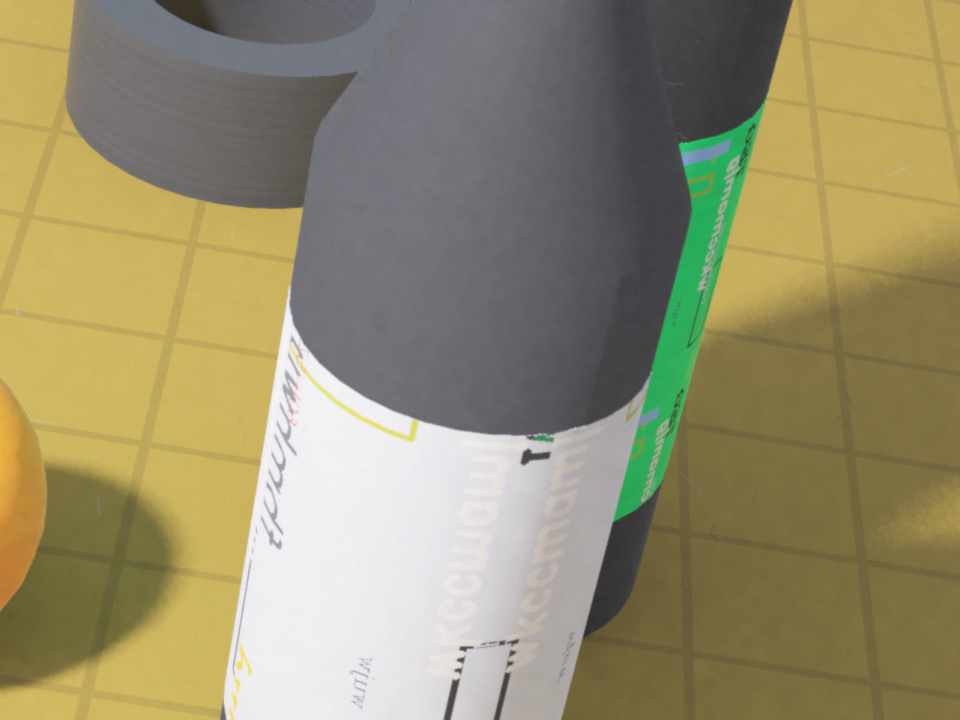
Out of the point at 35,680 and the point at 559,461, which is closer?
the point at 559,461

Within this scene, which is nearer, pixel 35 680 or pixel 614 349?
pixel 614 349

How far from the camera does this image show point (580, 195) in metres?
0.515

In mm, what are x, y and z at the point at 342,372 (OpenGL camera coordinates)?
(-27, -2, -541)

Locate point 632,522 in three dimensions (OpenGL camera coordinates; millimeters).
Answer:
(39, -42, -709)

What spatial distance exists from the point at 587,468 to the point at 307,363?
0.060m

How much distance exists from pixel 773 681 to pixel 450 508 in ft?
0.662

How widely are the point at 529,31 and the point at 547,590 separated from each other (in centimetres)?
12.5

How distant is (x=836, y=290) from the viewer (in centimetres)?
88.2

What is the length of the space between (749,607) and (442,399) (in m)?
0.235

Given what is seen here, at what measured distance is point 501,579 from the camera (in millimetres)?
561

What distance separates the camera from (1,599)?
655 mm

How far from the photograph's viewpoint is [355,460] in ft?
1.799

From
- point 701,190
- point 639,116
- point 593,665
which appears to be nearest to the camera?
point 639,116

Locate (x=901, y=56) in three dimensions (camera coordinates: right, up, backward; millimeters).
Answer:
(155, 112, -1018)

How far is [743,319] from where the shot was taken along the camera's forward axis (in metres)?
0.859

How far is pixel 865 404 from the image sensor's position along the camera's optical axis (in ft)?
2.733

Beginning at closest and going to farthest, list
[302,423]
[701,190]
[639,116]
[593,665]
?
[639,116]
[302,423]
[701,190]
[593,665]

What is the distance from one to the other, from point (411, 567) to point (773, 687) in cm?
19.3

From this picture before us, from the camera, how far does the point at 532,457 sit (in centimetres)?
54.3

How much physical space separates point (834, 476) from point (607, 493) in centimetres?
24.5

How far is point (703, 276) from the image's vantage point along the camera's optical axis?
0.668 metres
